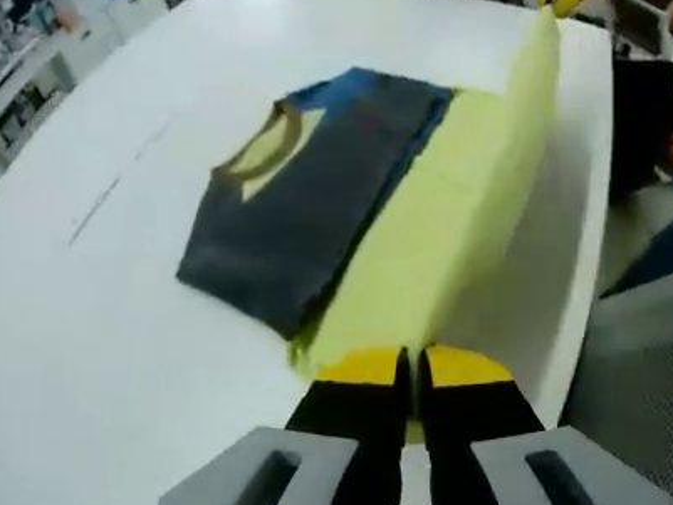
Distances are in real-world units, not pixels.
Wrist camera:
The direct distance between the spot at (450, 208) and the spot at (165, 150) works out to 39.0 centimeters.
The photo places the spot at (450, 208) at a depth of 30.1 centimeters.
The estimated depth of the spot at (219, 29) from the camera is 64.7 centimeters.
